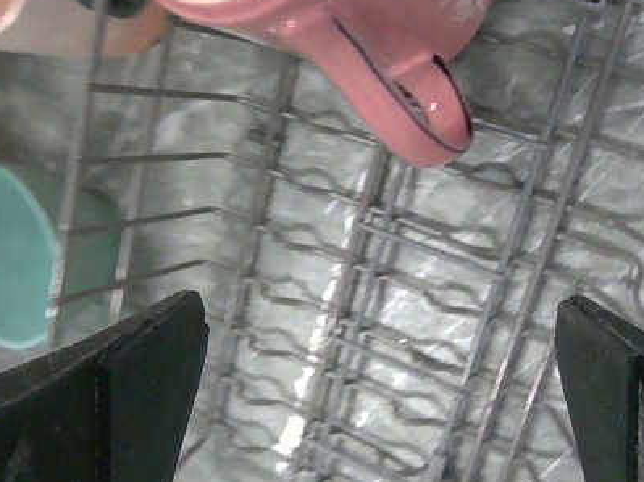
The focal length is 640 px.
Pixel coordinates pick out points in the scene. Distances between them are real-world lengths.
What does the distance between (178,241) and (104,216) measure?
47mm

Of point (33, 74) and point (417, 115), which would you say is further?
point (33, 74)

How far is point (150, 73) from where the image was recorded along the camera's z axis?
348mm

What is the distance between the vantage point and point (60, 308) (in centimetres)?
27.5

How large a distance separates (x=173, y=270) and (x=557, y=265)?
0.206 metres

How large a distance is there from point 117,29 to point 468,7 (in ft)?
0.560

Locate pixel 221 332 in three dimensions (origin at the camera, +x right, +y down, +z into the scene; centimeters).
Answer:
(-5.3, 5.0, 35.4)

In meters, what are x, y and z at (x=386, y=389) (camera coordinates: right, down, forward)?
(0.032, 0.073, 0.313)

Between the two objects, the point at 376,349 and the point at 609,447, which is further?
the point at 376,349

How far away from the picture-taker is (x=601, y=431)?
0.109 meters

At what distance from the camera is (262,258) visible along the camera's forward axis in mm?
334

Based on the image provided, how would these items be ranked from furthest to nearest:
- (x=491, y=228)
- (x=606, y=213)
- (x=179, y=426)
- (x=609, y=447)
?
(x=491, y=228)
(x=606, y=213)
(x=179, y=426)
(x=609, y=447)

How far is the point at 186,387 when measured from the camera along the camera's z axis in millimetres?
142

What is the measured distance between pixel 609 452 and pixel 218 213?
0.261 m

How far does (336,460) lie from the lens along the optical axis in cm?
33.3

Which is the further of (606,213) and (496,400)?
(496,400)

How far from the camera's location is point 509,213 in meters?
0.269

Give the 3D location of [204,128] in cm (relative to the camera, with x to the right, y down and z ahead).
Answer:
(-6.0, -5.9, 33.7)

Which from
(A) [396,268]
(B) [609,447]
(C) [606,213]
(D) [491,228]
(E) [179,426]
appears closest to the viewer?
(B) [609,447]

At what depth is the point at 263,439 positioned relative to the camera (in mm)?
354

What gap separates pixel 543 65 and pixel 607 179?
0.054 metres

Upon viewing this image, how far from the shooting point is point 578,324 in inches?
4.84

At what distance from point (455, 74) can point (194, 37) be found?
140mm
